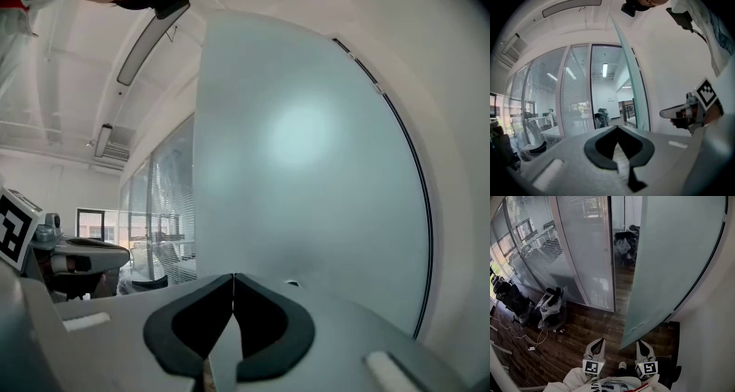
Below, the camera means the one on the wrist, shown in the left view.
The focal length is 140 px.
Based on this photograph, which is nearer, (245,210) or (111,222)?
(245,210)

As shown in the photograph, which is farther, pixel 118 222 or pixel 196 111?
pixel 118 222

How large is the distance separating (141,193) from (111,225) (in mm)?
2101

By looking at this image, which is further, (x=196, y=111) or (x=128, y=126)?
(x=128, y=126)

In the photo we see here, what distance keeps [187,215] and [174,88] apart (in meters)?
2.137

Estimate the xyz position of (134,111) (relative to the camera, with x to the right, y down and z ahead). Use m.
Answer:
(-2.211, -1.791, 2.151)

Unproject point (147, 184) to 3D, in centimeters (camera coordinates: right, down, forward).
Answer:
(-131.2, -16.8, 165.1)

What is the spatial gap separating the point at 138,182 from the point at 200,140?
245.0 centimetres

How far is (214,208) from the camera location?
0.578 ft

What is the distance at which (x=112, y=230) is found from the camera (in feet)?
8.382

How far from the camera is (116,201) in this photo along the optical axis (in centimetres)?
280.8

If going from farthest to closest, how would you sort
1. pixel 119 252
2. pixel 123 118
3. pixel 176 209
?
pixel 123 118 > pixel 176 209 > pixel 119 252

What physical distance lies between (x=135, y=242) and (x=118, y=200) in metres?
2.029

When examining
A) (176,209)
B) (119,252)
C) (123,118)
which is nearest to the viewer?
(119,252)

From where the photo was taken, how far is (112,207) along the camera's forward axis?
2.682 metres

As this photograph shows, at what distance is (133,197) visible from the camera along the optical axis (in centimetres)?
200.3

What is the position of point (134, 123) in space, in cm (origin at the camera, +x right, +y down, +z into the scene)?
(-243.6, -169.3, 243.9)

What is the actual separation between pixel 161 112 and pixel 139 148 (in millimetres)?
851

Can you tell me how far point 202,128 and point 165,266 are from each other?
59.34 inches

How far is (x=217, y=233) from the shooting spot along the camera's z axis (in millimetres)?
170

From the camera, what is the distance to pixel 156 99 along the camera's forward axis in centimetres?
211.6

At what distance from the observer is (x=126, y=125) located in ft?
7.832

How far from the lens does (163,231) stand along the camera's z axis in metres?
1.269
